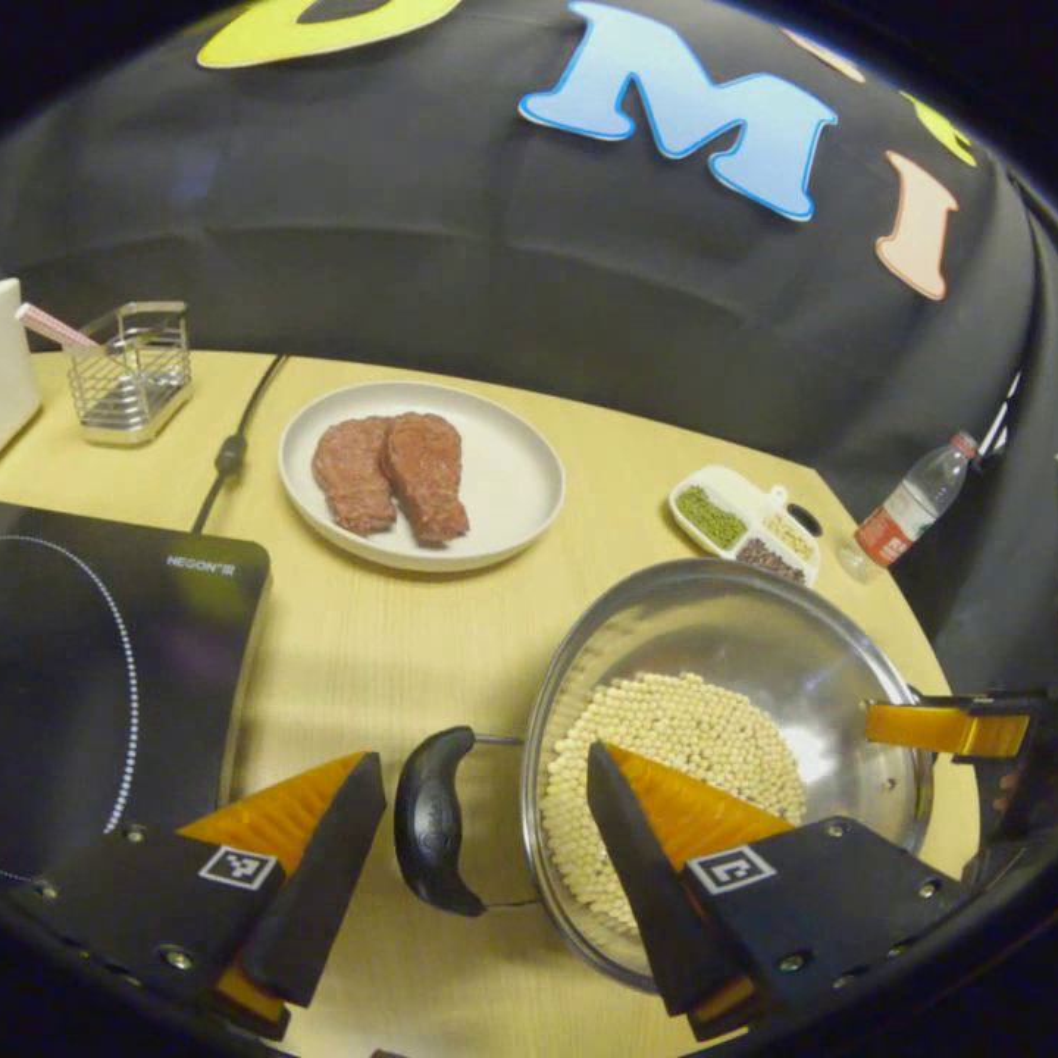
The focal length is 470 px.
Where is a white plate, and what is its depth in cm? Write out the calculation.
Location: (512, 490)
Edges: (282, 476), (565, 476)
Size in the image = 565 - 282 = 283 px
Physical size ≈ 21.8 cm
Distance = focal length * physical size / size in the image = 470 * 21.8 / 283 = 36.2 cm
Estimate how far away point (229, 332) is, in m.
0.441
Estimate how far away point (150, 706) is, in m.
0.154
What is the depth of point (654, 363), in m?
0.525
